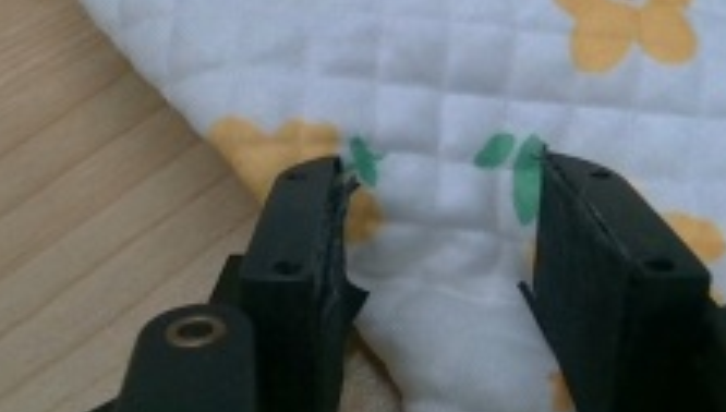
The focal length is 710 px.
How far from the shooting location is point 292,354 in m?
0.073

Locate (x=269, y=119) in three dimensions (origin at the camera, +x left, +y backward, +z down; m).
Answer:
(0.013, -0.098, -0.012)

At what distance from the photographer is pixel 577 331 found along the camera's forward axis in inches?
3.24

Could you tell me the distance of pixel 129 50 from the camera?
10.7cm

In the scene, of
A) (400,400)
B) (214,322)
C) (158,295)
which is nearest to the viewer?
(214,322)

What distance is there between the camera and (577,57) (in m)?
0.099

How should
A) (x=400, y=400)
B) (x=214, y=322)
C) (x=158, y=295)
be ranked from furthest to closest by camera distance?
(x=158, y=295)
(x=400, y=400)
(x=214, y=322)

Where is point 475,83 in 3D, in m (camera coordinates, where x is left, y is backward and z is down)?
(-0.016, -0.099, -0.017)

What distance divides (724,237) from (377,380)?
51 millimetres

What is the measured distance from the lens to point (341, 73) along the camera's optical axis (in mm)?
99

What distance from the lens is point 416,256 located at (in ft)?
0.318

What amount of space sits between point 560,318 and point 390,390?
0.025 m

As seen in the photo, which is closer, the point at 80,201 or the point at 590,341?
the point at 590,341

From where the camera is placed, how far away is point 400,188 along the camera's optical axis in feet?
0.319

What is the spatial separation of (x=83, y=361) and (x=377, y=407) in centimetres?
4.8

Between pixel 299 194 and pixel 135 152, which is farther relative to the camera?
pixel 135 152

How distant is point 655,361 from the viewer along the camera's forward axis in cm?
7.3

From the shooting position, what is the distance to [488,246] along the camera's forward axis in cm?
9.7

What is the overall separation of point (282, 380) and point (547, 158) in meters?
0.045

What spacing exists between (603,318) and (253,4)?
0.063m

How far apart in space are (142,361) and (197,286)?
55mm

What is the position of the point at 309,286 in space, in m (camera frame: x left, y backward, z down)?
(0.005, -0.070, 0.008)

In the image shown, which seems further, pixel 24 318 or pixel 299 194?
pixel 24 318
